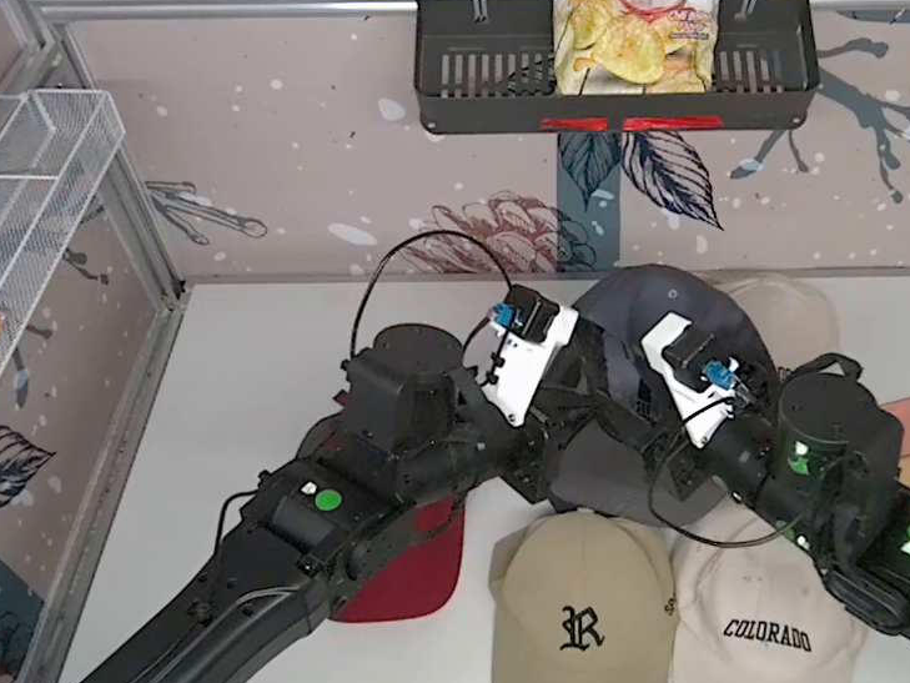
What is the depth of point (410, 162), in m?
1.16
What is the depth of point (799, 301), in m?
1.08
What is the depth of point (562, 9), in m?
0.90
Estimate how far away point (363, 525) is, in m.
0.53
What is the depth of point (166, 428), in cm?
109.9
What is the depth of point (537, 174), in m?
1.17
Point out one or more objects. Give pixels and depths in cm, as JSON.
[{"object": "khaki baseball cap", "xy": [583, 601], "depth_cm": 85.3}]
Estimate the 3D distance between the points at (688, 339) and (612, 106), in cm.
41.0
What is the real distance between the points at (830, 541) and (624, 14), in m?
0.55
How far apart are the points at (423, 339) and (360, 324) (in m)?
0.06
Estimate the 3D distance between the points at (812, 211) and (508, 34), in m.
0.50
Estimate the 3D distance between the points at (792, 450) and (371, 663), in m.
0.55
